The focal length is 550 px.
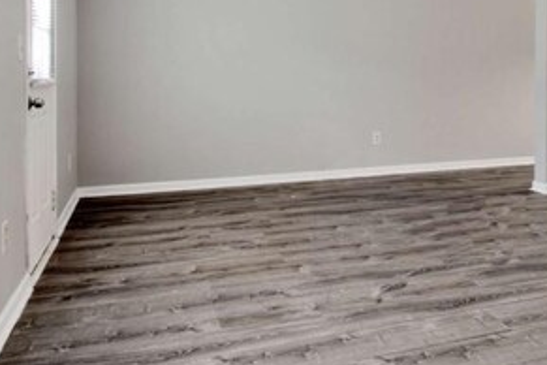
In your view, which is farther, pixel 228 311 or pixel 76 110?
pixel 76 110

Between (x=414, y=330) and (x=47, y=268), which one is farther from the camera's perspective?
(x=47, y=268)

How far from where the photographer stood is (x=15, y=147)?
8.62 ft

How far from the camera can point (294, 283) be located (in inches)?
116

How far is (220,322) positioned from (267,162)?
2986mm

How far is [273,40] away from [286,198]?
5.09 ft

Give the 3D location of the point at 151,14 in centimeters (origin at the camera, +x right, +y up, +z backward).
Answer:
(-107, 151, -497)

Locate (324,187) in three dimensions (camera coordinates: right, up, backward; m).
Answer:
(0.50, -0.03, -5.18)

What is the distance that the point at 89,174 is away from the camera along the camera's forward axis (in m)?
5.13

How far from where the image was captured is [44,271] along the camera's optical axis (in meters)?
3.25

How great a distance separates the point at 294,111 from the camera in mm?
5391

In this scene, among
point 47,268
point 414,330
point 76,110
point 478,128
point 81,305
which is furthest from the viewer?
point 478,128

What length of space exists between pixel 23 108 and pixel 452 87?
434 cm

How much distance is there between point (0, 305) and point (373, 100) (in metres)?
3.92

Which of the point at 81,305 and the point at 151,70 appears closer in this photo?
the point at 81,305

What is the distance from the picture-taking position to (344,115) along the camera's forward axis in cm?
550

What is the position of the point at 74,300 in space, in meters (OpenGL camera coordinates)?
(-0.90, -0.52, -2.86)

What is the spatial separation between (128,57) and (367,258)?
9.72 ft

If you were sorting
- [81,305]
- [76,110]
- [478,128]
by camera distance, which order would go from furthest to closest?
[478,128] > [76,110] > [81,305]

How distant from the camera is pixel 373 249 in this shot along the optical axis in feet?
11.2

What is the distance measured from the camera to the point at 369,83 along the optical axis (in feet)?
18.0

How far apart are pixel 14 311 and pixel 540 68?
4258mm

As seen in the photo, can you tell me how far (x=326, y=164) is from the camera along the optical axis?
5.56m
